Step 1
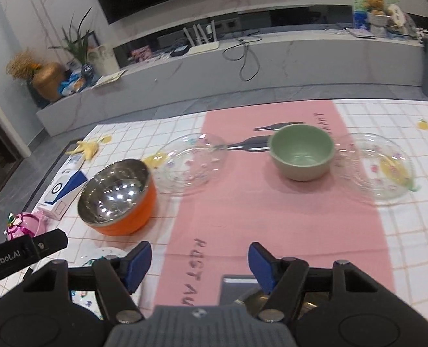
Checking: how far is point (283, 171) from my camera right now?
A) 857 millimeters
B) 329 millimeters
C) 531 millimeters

B

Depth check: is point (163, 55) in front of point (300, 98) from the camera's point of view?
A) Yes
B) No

B

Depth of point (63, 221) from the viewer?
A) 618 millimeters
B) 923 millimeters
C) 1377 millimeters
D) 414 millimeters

D

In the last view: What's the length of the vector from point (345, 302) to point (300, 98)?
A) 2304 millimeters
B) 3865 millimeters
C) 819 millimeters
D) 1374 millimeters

D

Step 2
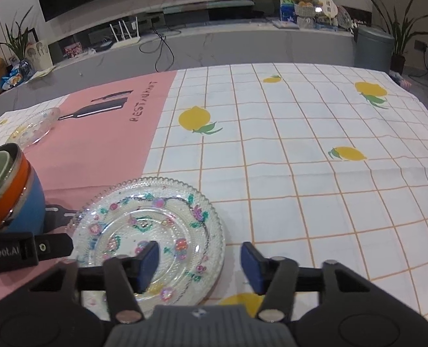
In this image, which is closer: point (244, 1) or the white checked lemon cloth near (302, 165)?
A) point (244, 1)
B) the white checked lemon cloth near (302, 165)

B

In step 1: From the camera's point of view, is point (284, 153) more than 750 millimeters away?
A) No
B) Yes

A

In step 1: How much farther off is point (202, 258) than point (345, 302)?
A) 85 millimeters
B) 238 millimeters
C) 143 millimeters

B

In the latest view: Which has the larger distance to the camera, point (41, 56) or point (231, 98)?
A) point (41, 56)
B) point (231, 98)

A

